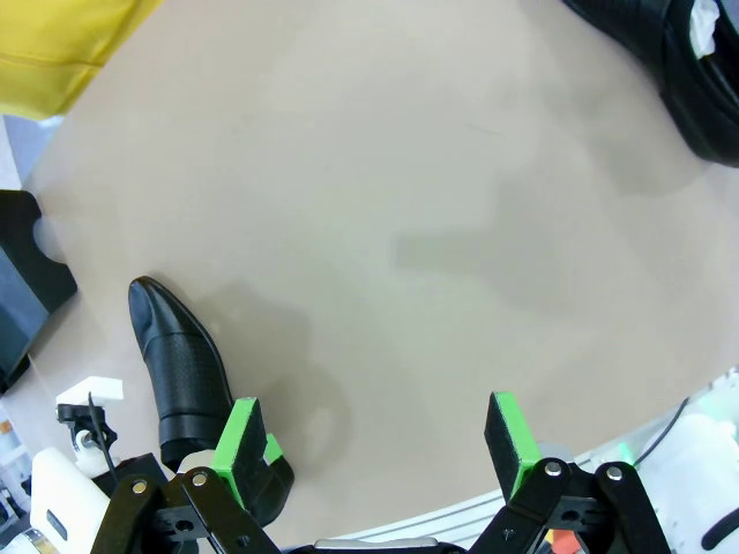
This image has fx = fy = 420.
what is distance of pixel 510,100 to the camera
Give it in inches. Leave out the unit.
11.2
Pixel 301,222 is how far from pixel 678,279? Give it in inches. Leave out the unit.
12.7
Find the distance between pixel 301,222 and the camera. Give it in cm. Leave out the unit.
34.5
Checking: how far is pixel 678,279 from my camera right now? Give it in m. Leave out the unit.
0.280
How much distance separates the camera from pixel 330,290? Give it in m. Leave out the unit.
0.354
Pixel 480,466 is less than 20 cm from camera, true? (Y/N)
N
